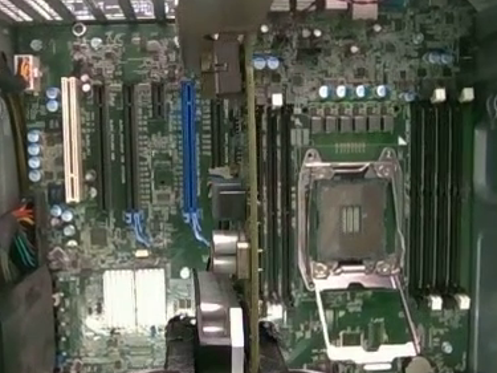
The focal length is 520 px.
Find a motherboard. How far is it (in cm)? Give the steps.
Position in the image: (362, 92)
Endpoints: (35, 189), (469, 189)
Apparent span = 469 - 35 = 434 px
Actual span ≈ 31.3 cm
Depth = focal length · actual span / apparent span = 520 · 31.3 / 434 = 37.5 cm
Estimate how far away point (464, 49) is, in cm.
37.1
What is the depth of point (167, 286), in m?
0.376
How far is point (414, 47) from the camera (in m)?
0.370
